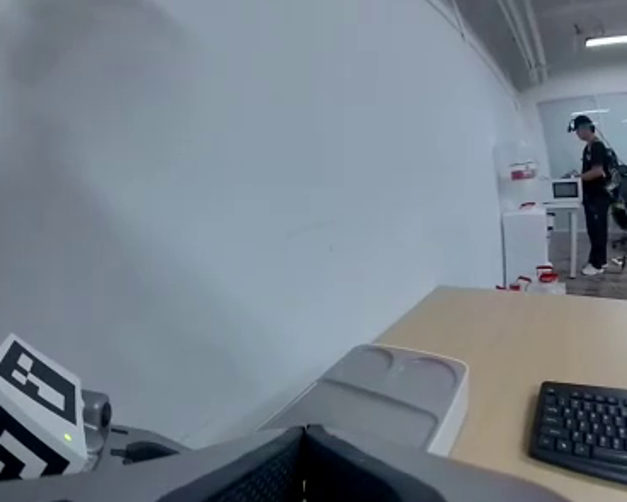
Operator: depth from camera for the point at <413, 182>
Give it in cm.
Robot: 74.6 cm
Operator: Work out how far the point at <494, 184> is from the camera's viewpoint. Give it in cm.
Robot: 145.7 cm
Operator: Hey, which is nearer the camera, the point at <321, 85> or the point at <235, 273>?
Robot: the point at <235, 273>
Operator: Between the point at <447, 114> and the point at <186, 337>, what's closest to the camera?
Robot: the point at <186, 337>
Operator: Calculate the distance from the point at <235, 273> to the point at <447, 114>. Give it in cm.
Robot: 110.0 cm
